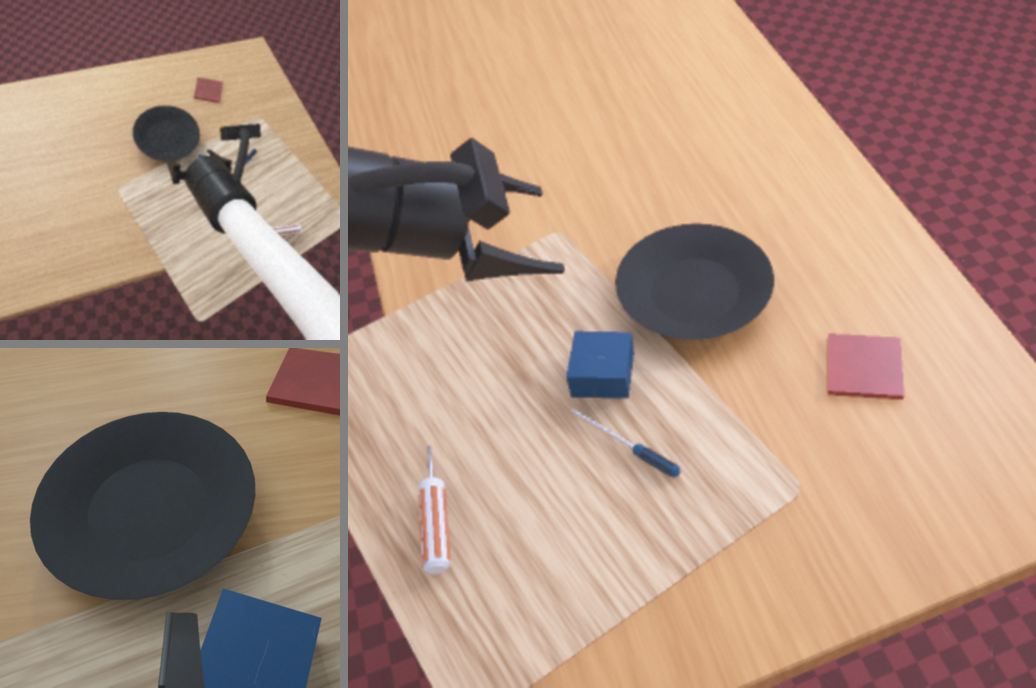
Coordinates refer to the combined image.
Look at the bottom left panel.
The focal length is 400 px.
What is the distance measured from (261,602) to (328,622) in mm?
48

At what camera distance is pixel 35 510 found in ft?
0.912

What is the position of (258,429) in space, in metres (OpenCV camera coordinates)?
(0.069, -0.069, 0.311)

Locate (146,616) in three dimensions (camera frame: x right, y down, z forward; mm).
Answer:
(-14, 59, 243)

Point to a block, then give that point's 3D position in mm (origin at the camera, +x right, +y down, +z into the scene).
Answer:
[258, 644], at (43, 61, 191)

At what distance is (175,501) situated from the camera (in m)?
0.280

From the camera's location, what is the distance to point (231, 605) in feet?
0.670

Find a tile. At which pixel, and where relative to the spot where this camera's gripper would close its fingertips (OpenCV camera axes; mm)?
[317,381], offset (158, -138, 206)

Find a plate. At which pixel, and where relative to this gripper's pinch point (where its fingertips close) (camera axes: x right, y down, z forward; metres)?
(142, 505), offset (0.020, -0.036, 0.171)

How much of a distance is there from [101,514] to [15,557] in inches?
2.60

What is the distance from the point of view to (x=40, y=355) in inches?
16.67

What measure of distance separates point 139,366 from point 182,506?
0.176m

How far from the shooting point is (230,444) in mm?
278

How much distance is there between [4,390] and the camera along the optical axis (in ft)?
1.316

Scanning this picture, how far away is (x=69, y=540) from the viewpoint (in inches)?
10.66

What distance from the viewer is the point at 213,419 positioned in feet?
1.071
